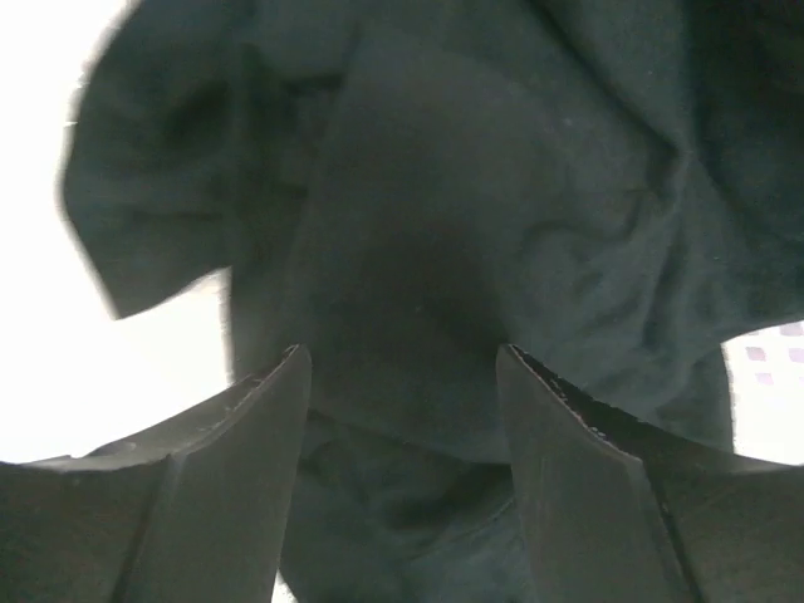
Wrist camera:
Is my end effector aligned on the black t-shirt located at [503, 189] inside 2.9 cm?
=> no
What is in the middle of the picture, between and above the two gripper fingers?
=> Dark, crumpled cloth
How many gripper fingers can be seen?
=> Two
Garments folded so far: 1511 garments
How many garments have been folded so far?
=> So far, 1511 garments have been folded.
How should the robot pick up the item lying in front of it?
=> Pinch a raised fold of the fabric and lift it slowly so it doesn't slip or snag.
